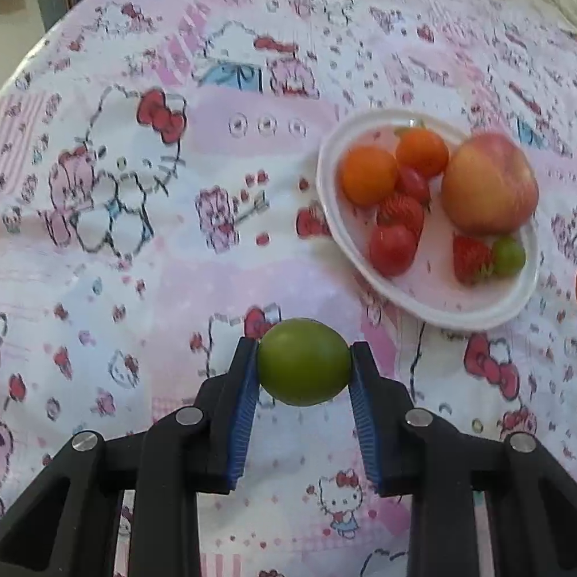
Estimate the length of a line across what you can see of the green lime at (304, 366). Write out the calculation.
Real span ≈ 3.0 cm
Opposite edges: (304, 318), (304, 405)
Span in the image = 405 − 318 = 87 px
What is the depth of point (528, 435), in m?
0.06
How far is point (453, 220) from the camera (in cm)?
26.0
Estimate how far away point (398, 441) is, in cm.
7.3
